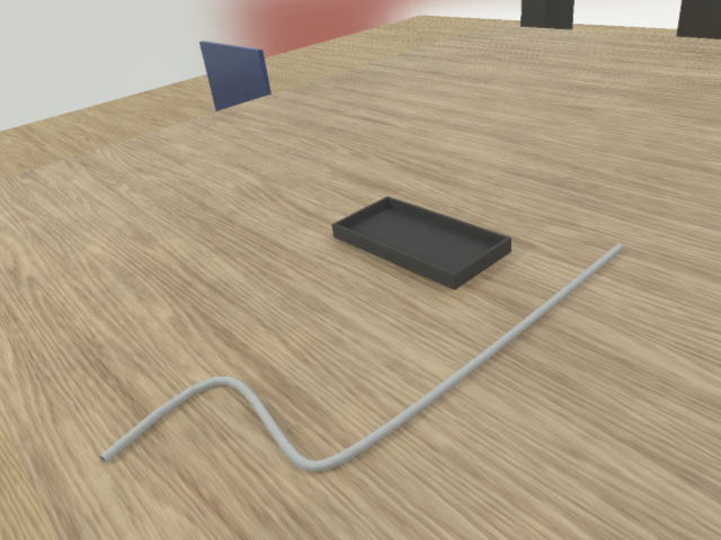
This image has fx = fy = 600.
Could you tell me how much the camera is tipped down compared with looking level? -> 31 degrees.
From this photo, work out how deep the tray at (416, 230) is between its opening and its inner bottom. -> 1 centimeter.
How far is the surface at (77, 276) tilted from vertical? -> 90 degrees.
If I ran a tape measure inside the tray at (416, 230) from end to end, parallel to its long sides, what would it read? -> 13 centimeters.
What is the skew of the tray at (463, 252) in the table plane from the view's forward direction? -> 38 degrees.
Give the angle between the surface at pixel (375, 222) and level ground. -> 1 degree.
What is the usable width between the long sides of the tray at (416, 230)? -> 6 centimeters.
